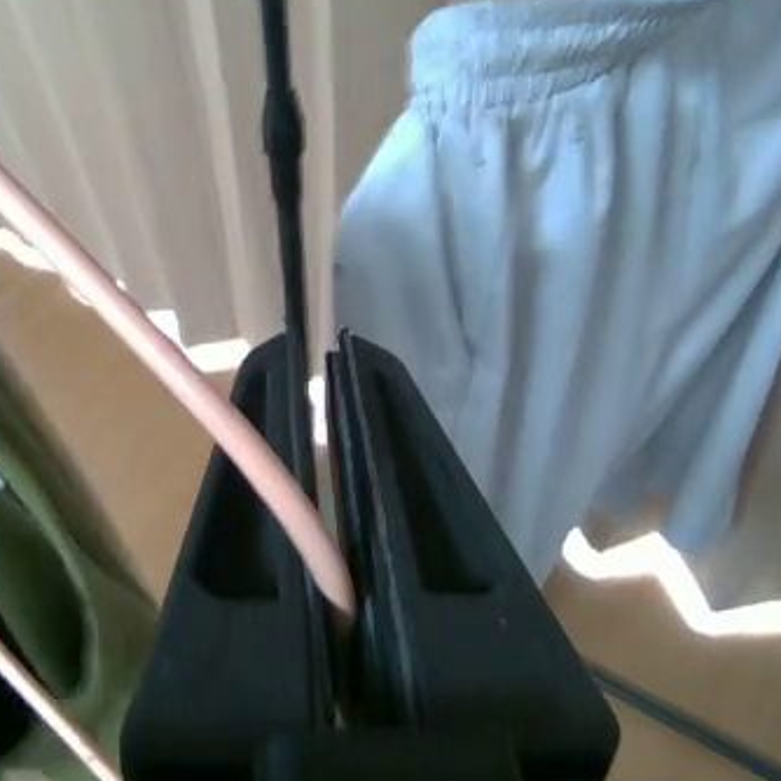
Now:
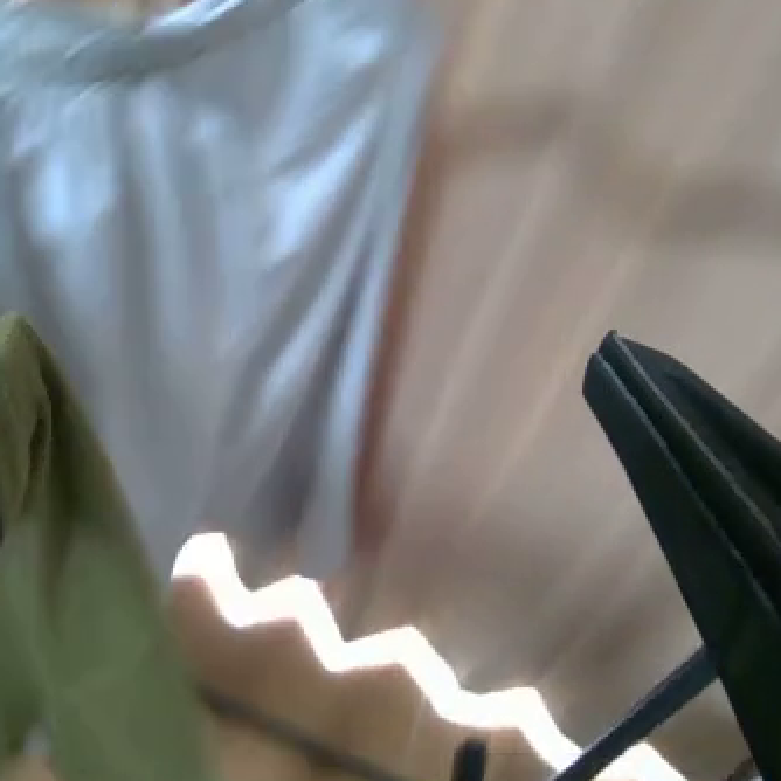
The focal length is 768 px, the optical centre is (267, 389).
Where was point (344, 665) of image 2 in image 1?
[718, 622]
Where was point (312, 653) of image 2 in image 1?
[677, 614]
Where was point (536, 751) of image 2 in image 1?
out of view
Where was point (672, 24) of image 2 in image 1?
out of view
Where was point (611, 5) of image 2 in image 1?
out of view
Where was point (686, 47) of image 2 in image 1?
out of view
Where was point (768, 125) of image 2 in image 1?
out of view
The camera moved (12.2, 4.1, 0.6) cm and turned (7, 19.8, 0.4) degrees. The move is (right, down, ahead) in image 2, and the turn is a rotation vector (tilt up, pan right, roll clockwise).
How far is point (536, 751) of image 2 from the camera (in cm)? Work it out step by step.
Same point in image 1: out of view, so can't triangulate
Depth ≈ 109.0 cm
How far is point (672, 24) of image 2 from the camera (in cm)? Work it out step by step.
Same point in image 1: out of view, so can't triangulate
Depth ≈ 57.0 cm
